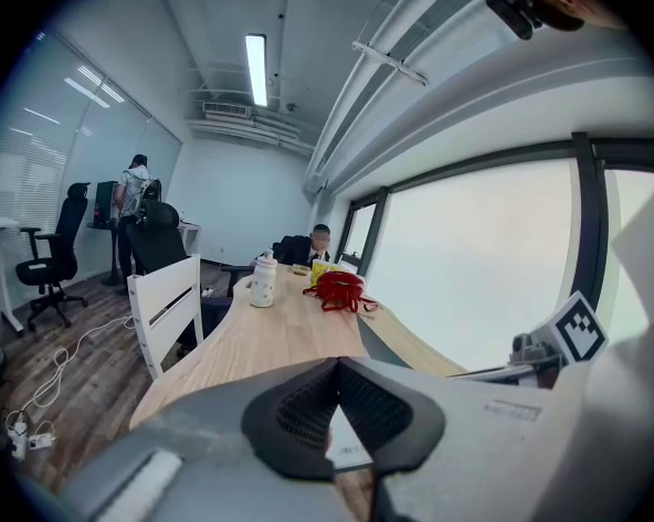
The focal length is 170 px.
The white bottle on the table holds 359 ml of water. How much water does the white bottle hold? 359 ml of water
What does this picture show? It shows a wide-angle view of an office room with a long wooden table, black office chairs, large windows and people in the background.
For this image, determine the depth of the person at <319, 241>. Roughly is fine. 5 feet.
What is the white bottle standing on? The white bottle is on the wooden table.
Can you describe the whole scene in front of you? You are looking along a light wooden table that holds a white bottle and a red item, with your dark gripper jaws in the foreground. One person is at the far end of the table and another stands on the left near some black office chairs. The room has a dark wood-look floor, frosted windows on the right and a lit ceiling lamp.
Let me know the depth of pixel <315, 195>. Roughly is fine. 11 feet.
